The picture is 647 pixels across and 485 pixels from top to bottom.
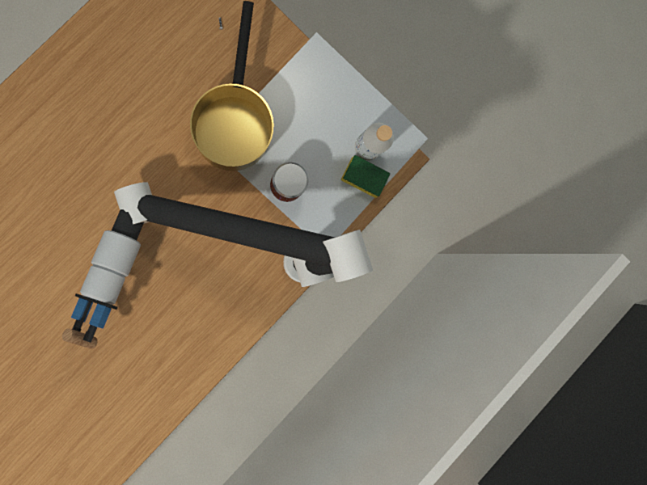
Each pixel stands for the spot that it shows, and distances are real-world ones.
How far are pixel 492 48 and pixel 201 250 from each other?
1.405m

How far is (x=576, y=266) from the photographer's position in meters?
1.276

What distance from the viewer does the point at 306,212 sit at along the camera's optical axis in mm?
1458

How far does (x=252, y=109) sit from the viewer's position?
4.735 feet

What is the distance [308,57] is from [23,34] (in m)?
1.147

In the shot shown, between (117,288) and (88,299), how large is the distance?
0.060m

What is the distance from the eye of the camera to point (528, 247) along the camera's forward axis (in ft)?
7.547

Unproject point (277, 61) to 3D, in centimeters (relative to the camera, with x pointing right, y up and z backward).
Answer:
(-10.1, 40.1, -145.6)

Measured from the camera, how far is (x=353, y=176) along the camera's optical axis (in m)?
1.433

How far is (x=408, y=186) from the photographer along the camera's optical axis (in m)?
2.249

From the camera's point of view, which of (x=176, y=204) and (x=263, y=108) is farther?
(x=263, y=108)

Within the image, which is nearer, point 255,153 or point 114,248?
point 114,248

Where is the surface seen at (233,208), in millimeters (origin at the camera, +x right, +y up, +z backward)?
(-197, 75, -1438)

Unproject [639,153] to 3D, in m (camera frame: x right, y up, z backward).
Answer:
(1.134, 0.321, -2.360)

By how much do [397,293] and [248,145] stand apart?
0.978 meters

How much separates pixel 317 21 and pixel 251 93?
3.160ft

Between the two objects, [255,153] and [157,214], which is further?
[255,153]

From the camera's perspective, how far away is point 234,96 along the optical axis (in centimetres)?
143.3

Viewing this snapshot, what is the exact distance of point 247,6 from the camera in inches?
52.22

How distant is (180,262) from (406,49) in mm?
1243

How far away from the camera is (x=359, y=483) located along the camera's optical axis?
129.9cm
